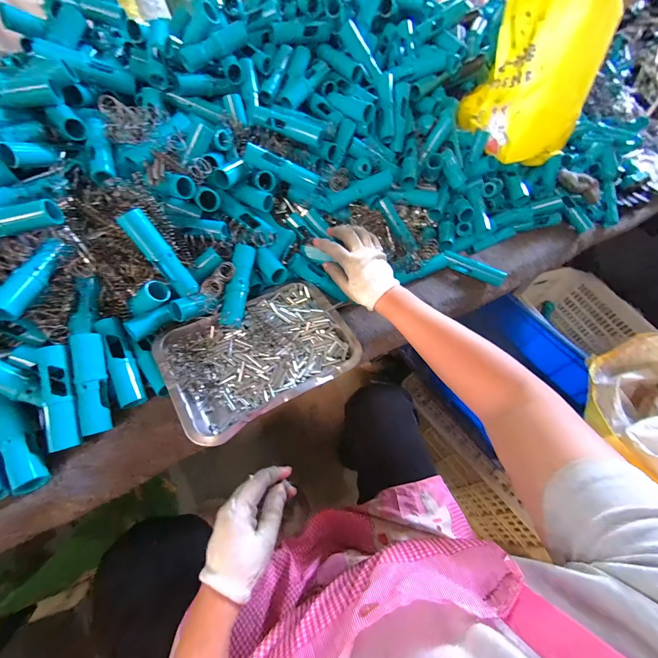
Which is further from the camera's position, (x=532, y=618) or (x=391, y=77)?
(x=391, y=77)

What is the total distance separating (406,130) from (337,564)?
0.801m

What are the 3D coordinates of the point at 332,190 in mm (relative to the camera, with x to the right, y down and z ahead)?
(6, -245, 512)

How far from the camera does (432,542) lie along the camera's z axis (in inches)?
11.81

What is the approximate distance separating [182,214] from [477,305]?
53.9 centimetres

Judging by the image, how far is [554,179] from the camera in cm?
65.7

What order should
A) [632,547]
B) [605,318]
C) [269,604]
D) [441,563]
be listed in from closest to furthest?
[632,547]
[441,563]
[269,604]
[605,318]

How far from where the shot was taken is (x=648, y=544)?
18.3 centimetres

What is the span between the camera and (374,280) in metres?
0.417

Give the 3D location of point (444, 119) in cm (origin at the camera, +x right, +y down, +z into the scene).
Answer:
(22.8, -41.4, 57.2)

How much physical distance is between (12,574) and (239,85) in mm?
973

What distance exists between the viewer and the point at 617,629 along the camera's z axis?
16.8 centimetres

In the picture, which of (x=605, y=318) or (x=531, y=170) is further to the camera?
(x=605, y=318)

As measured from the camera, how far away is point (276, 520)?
0.316 meters

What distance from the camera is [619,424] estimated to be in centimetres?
47.8

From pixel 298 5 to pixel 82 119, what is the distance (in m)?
0.497

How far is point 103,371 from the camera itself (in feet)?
1.187

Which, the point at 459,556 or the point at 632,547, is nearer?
the point at 632,547

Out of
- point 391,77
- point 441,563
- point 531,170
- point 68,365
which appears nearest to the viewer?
point 441,563

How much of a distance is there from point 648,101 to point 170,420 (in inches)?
78.05

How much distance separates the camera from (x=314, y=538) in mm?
523

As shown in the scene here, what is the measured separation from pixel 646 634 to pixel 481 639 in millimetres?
89

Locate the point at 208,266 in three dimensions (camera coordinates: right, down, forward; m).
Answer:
(-0.179, -0.093, 0.431)
